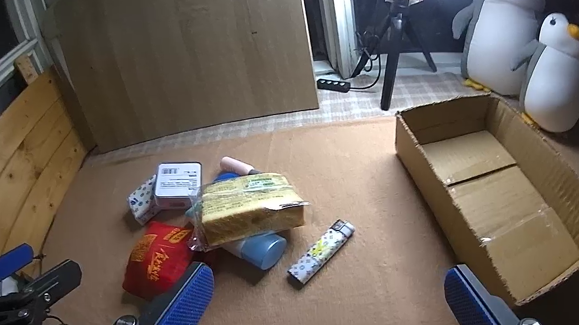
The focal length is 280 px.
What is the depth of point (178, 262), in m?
0.254
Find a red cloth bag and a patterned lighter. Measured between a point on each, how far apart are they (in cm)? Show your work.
Red cloth bag: pixel (161, 255), depth ≈ 25.5 cm
Patterned lighter: pixel (339, 231), depth ≈ 29.1 cm
Offset across the image ≈ 19.6 cm
Depth offset = 29.1 - 25.5 = 3.6 cm
Total distance = √(offset across the image² + depth offset²) = √(19.6² + 3.6²) = 19.9 cm
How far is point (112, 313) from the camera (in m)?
0.254
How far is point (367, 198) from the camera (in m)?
0.327
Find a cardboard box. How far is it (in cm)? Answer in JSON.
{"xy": [513, 209], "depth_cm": 27.7}
